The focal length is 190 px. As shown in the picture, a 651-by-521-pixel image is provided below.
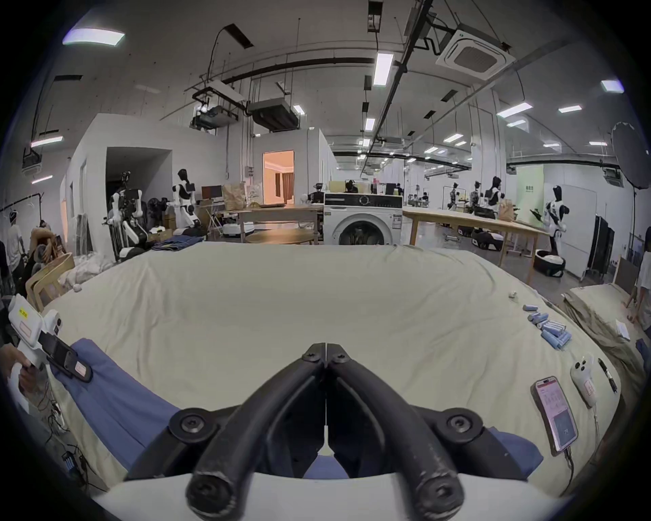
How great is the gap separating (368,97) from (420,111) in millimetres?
2630

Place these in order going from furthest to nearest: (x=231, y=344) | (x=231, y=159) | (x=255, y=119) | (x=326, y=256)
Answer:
1. (x=231, y=159)
2. (x=255, y=119)
3. (x=326, y=256)
4. (x=231, y=344)

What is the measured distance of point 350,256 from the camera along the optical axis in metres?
0.811

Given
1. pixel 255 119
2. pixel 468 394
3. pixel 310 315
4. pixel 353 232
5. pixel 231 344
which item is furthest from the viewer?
pixel 255 119

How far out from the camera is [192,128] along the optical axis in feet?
13.043

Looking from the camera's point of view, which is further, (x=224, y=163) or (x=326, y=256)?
(x=224, y=163)

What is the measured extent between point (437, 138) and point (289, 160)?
6.400 metres

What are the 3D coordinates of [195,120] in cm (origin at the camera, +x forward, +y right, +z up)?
(381.2, -382.1, 411.8)

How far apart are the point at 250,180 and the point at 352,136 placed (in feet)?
16.373

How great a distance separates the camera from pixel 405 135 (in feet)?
23.899

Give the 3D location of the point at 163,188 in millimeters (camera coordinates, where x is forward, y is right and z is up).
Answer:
(3644, -4217, 1876)

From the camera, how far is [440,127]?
5.970 metres

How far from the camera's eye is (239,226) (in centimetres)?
370.1

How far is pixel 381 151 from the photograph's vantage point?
7291 millimetres

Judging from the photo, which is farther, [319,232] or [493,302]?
[319,232]

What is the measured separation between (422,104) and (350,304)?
373.12 inches

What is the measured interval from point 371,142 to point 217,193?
253.72 inches

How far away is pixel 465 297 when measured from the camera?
0.456 metres

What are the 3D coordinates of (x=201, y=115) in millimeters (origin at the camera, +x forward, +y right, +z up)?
(3722, -3545, 4144)

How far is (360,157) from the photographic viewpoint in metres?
7.269

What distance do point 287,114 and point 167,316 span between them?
6.020 m

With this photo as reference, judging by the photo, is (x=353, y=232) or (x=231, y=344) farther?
(x=353, y=232)

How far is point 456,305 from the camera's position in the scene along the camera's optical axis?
0.426m
